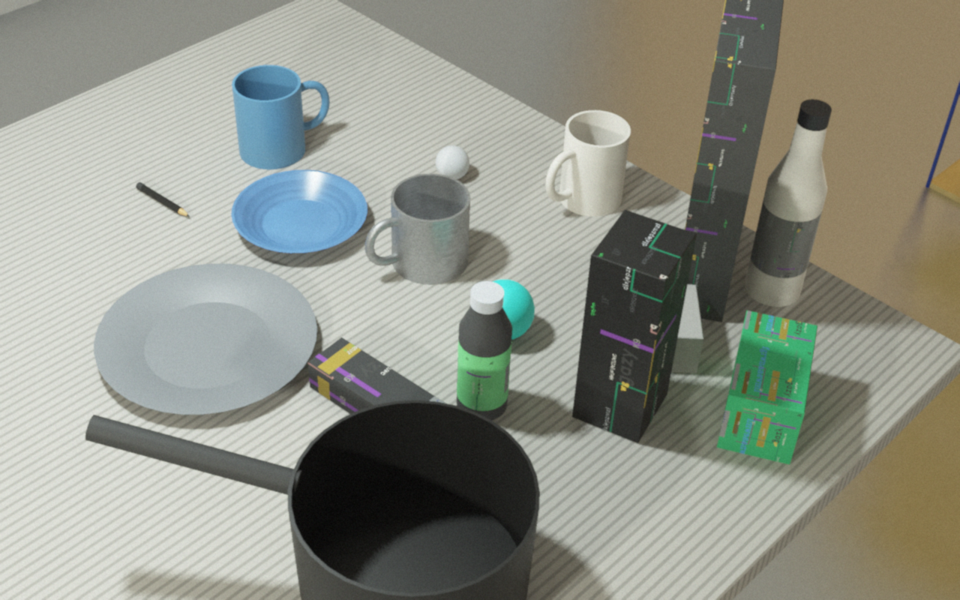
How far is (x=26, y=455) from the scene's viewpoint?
3.954ft

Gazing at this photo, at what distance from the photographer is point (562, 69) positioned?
134.91 inches

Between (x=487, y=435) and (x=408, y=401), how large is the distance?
0.073 metres

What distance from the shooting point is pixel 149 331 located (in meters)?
1.327

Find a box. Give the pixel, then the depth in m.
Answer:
[631, 323], 1.152 m

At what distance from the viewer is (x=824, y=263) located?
2869 millimetres

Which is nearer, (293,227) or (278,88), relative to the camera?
(293,227)

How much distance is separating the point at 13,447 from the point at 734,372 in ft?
2.201

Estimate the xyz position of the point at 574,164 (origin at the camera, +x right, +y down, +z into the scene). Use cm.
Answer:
(10.5, -15.1, 146.3)

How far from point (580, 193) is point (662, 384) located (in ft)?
1.026

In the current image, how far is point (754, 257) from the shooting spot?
1.376 metres

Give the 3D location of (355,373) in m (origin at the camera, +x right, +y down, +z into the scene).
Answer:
(-0.119, 0.070, 1.247)

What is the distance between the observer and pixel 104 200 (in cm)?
149.1

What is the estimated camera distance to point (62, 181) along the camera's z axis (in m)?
1.514

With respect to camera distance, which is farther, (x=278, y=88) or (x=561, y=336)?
(x=278, y=88)

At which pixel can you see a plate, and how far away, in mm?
[205, 338], 1322 mm

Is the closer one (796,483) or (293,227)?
(796,483)

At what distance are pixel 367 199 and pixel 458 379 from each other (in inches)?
13.66

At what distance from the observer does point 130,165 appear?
5.060 feet
